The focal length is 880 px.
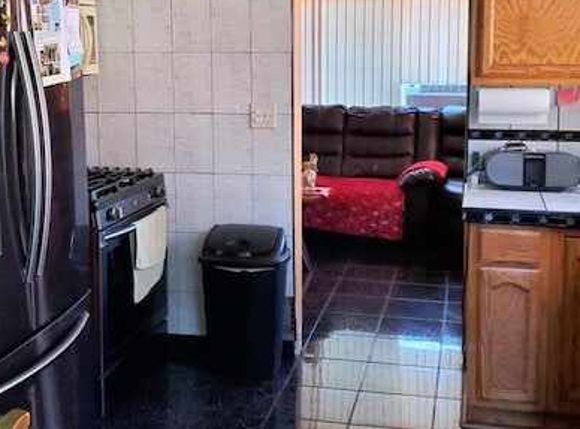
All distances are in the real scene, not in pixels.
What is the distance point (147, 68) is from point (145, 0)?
1.03 feet

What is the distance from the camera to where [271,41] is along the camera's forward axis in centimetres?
398

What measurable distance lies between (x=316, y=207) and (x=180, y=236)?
213 centimetres

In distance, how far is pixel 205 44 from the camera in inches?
159

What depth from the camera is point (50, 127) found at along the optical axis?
8.57 feet

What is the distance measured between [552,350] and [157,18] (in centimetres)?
227

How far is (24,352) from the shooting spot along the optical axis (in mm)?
2552

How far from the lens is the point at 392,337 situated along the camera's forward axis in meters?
4.52

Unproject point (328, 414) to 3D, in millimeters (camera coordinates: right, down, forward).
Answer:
(153, 807, 3593)

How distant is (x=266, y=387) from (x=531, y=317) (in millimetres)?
1205

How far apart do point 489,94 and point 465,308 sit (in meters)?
0.92

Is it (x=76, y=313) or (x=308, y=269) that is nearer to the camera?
(x=76, y=313)

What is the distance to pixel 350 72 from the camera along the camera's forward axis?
25.5ft

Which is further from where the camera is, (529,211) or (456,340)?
(456,340)

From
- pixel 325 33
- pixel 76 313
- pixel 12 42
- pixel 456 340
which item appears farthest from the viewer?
pixel 325 33

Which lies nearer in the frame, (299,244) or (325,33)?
(299,244)

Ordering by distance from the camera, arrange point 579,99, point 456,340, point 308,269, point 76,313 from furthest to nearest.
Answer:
point 308,269, point 456,340, point 579,99, point 76,313

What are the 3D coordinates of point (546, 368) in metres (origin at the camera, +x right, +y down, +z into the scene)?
(0.95, 0.57, 3.33)

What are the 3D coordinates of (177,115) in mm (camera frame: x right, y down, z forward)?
(-536, -469, 4142)

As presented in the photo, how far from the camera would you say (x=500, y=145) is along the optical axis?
12.7 ft

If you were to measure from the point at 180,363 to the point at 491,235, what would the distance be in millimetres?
1655

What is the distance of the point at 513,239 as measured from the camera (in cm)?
324

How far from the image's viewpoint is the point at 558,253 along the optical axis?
3.22 meters
